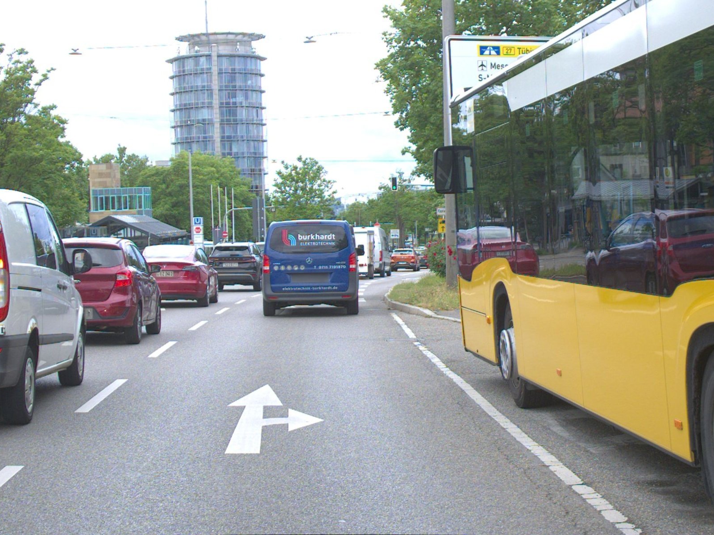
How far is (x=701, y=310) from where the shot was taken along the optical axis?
24.9 feet

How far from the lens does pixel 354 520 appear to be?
8.29 metres

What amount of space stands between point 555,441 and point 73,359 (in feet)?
15.8

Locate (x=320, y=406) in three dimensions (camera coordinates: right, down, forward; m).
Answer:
(-0.33, 1.25, 13.82)

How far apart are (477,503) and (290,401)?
5.61 m

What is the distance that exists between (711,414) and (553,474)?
2.34 meters

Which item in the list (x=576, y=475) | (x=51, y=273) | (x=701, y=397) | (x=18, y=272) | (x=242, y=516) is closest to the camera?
(x=701, y=397)

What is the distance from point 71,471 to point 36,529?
1987 mm

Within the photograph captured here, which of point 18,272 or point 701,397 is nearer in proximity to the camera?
point 701,397

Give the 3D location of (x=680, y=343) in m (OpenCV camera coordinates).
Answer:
(1.70, 0.40, 8.10)

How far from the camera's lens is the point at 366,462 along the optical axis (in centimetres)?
1044

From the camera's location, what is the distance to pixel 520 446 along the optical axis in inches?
437

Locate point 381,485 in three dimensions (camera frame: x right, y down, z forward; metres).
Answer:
(0.15, 1.33, 9.39)

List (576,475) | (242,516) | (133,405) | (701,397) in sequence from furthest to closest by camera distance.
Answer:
(133,405) → (576,475) → (242,516) → (701,397)

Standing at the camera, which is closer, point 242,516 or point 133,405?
point 242,516

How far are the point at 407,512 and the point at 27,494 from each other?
2287 mm

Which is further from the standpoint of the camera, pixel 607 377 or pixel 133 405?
pixel 133 405

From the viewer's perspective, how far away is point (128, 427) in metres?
12.3

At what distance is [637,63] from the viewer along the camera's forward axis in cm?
859

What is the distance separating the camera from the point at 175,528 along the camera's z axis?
8.06m

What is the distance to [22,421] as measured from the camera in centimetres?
1170

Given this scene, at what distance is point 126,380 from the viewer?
16229 mm

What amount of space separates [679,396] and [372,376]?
881 centimetres
